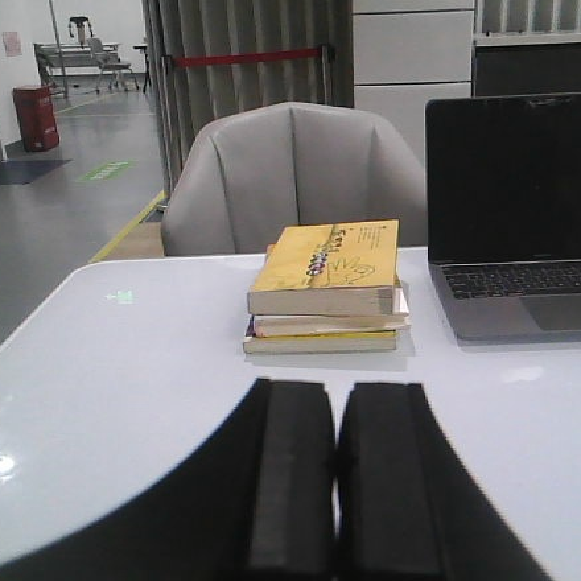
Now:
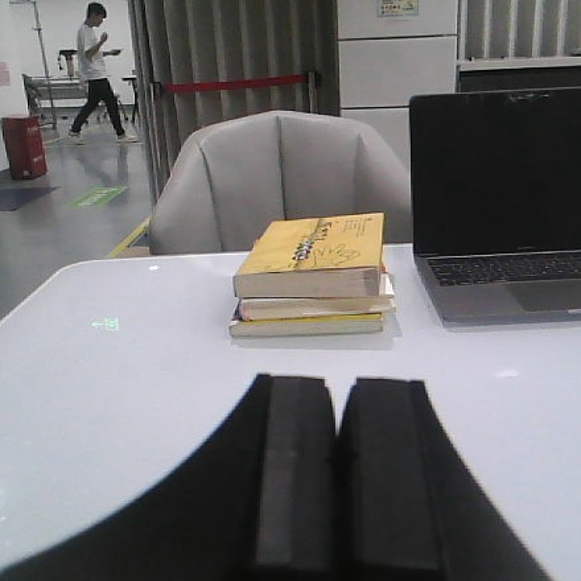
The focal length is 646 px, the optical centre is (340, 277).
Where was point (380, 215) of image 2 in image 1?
[395, 223]
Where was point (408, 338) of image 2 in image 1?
[422, 356]
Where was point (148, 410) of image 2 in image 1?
[163, 435]
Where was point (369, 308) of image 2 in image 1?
[383, 325]
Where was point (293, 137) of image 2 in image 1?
[307, 131]
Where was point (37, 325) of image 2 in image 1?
[52, 337]
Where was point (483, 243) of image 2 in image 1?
[499, 250]
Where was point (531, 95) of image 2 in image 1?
[552, 100]
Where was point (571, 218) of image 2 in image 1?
out of view
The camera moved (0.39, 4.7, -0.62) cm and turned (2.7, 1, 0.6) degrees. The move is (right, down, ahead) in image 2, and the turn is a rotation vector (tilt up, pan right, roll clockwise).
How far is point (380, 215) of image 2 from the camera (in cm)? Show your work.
In image 1: (395, 223)
Lens distortion: small
With the camera's turn undone = (395, 223) rotated by (-2.7, -1, -0.6) degrees = (383, 253)
Shift in y = 253 - 215 = 38 px
Pixels from centre = 253 - 277 = -24 px
Depth = (focal length · move down - pixels from centre · move ahead) / shift = (646 · 4.7 - (-24) · (-0.62)) / 38 = (3036.2 - 14.88) / 38 = 3021.32 / 38 = 79.5 cm
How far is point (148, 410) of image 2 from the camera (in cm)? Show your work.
In image 1: (163, 435)
Lens distortion: small
With the camera's turn undone = (163, 435) rotated by (-2.7, -1, -0.6) degrees = (150, 470)
Shift in y = 470 - 410 = 60 px
Pixels from centre = 470 - 277 = 193 px
Depth = (focal length · move down - pixels from centre · move ahead) / shift = (646 · 4.7 - 193 · (-0.62)) / 60 = (3036.2 - (-119.66)) / 60 = 3155.86 / 60 = 52.6 cm
